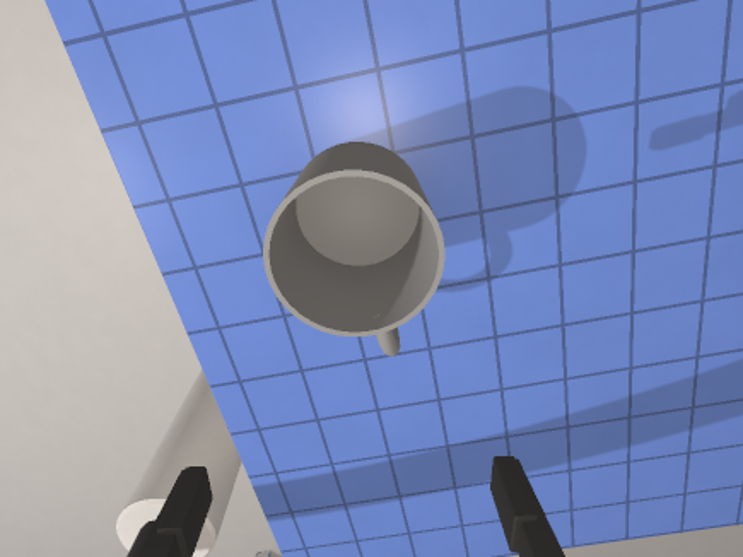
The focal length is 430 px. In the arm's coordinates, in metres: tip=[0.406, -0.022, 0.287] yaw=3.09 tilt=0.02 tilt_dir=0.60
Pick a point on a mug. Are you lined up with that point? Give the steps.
Mug: at (356, 245)
Spot straight below the gripper: (360, 240)
Error right in the picture: about -0.003 m
Error up in the picture: about -0.003 m
Picture right, in the arm's axes = (cos(yaw), sin(yaw)) = (cos(3.09), sin(3.09)) = (-0.999, 0.052)
Picture up, in the arm's axes = (-sin(yaw), cos(yaw)) = (-0.052, -0.999)
Move = error right * picture right + error up * picture up = -0.003 * (-0.999, 0.052) + (-0.003) * (-0.052, -0.999) = (0.003, 0.003) m
New position = tip + move = (0.406, -0.022) + (0.003, 0.003) = (0.409, -0.019) m
Length of the move = sqrt(0.003^2 + 0.003^2) = 0.004 m
Lined up (within 0.02 m)? 0.004 < 0.02, so yes
